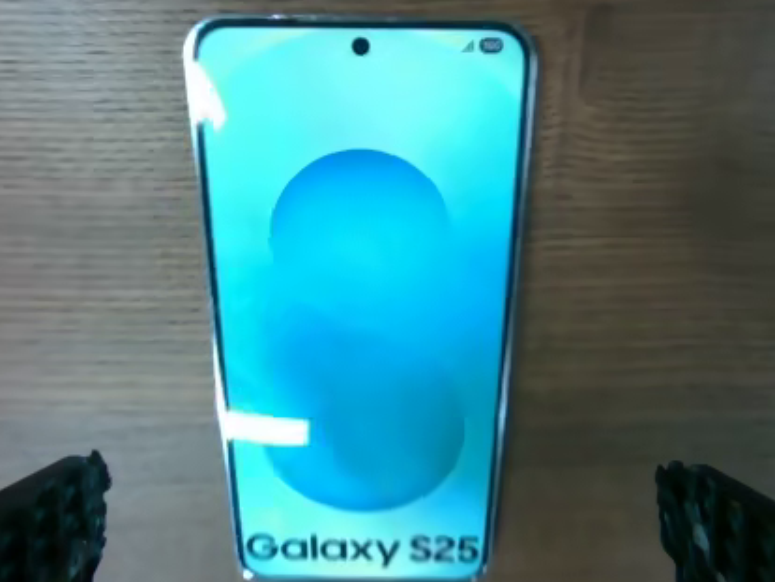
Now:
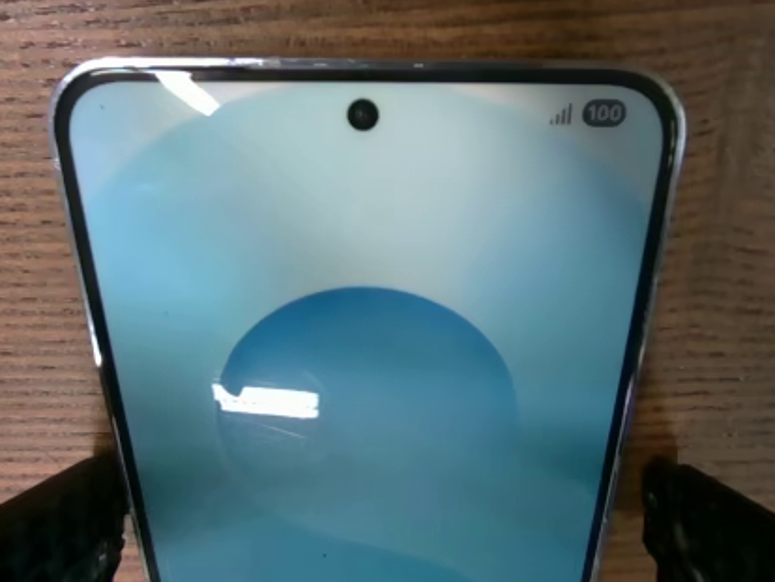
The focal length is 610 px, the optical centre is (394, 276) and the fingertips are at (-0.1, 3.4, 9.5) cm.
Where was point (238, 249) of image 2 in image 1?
[289, 127]
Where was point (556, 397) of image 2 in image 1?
[474, 220]
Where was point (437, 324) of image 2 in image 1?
[402, 172]
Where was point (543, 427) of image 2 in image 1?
[465, 236]
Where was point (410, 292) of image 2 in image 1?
[387, 152]
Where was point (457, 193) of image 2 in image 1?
[411, 91]
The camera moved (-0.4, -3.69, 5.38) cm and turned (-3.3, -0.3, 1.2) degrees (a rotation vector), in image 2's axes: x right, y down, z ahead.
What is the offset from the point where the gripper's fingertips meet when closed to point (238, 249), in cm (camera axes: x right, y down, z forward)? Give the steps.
Same point in image 1: (289, 127)
Lens distortion: small
With the camera's turn undone = (289, 127) rotated by (3.3, 0.3, -1.2) degrees = (287, 92)
Disparity in y = 92 - 249 = -157 px
Pixels from centre = 92 - 276 = -184 px
Depth = (focal length * move down - pixels from centre * move ahead) / disparity = (610 * (-3.69) - (-184) * 5.38) / (-157) = (-2250.9 - (-989.92)) / (-157) = -1260.98 / (-157) = 8.0 cm
Right of the camera = (x - centre x) * depth / focal length = (238 - 394) * 8.0 / 610 = -2.0 cm
Down from the camera = (y - centre y) * depth / focal length = (249 - 276) * 8.0 / 610 = -0.4 cm
From the fingertips = (right, down, depth) - fingertips = (-2.0, -0.4, 8.0) - (-0.1, 3.4, 9.5) = (-1.9, -3.8, -1.5) cm
Would closing now pinch that exact spot? no
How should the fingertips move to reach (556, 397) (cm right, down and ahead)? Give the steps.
Same point in image 1: (474, 220)
Lens distortion: small
With the camera's turn undone = (474, 220) rotated by (3.3, 0.3, -1.2) degrees = (476, 183)
Disparity in y = 183 - 397 = -214 px
Pixels from centre = 183 - 276 = -93 px
Depth = (focal length * move down - pixels from centre * move ahead) / disparity = (610 * (-3.69) - (-93) * 5.38) / (-214) = (-2250.9 - (-500.34)) / (-214) = -1750.56 / (-214) = 8.2 cm
Right of the camera = (x - centre x) * depth / focal length = (556 - 394) * 8.2 / 610 = 2.2 cm
Down from the camera = (y - centre y) * depth / focal length = (397 - 276) * 8.2 / 610 = 1.6 cm
From the fingertips = (right, down, depth) - fingertips = (2.2, 1.6, 8.2) - (-0.1, 3.4, 9.5) = (2.3, -1.8, -1.3) cm
Would closing now pinch that exact spot? no
